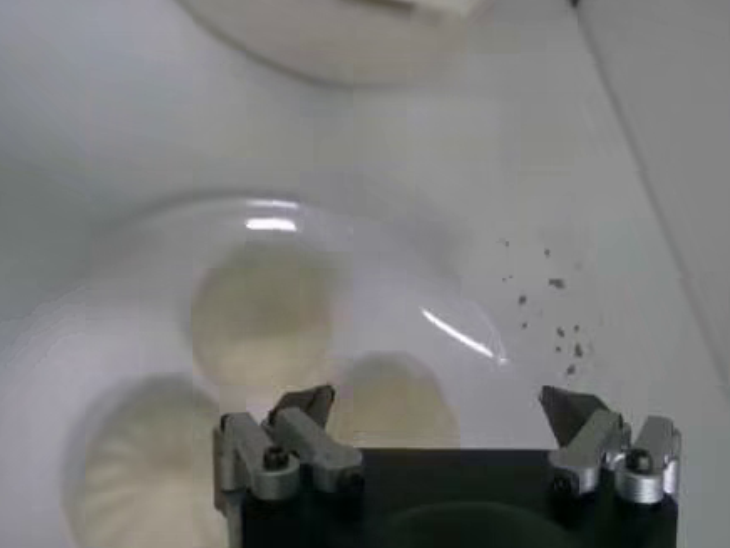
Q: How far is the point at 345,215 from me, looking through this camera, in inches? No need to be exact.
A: The point at 345,215 is at a depth of 15 in.
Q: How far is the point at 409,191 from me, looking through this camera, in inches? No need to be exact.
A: The point at 409,191 is at a depth of 16 in.
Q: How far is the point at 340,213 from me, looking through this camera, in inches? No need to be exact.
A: The point at 340,213 is at a depth of 15 in.
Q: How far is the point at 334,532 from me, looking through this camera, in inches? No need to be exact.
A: The point at 334,532 is at a depth of 5 in.
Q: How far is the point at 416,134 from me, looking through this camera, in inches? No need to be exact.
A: The point at 416,134 is at a depth of 17 in.
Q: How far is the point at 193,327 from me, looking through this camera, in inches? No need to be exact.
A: The point at 193,327 is at a depth of 13 in.
